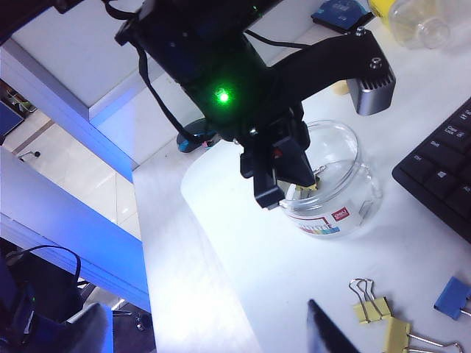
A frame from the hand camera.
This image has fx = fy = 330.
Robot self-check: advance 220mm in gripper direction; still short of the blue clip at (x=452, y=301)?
no
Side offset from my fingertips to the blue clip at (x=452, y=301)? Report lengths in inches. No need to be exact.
right by 6in
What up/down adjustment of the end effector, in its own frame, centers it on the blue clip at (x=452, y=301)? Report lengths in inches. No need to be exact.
down by 5in
